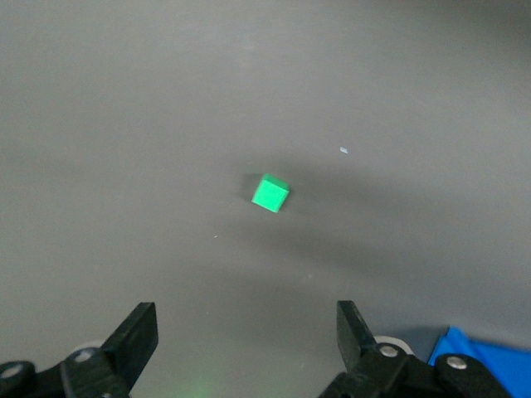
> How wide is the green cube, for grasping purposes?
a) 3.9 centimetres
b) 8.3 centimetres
a) 3.9 centimetres
